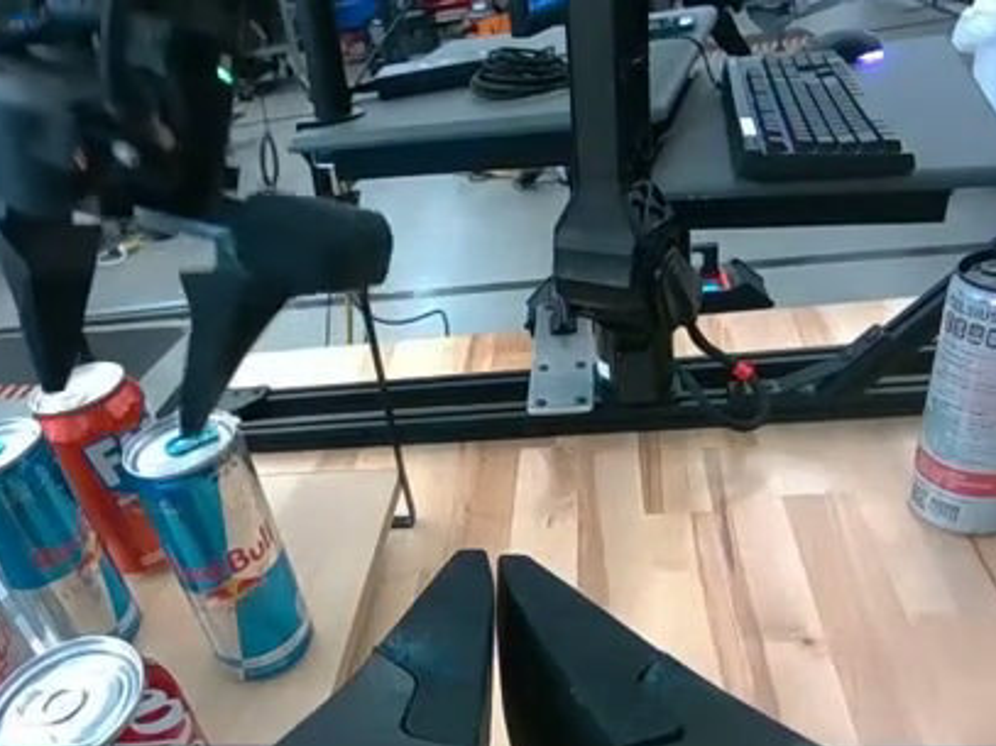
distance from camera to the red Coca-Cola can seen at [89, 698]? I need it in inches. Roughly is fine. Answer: 10 in.
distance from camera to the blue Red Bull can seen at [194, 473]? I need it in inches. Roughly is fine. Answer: 13 in.
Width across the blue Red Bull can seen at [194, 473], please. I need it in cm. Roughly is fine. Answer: 5 cm.
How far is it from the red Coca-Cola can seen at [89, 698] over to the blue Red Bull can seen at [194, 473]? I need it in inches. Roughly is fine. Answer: 4 in.
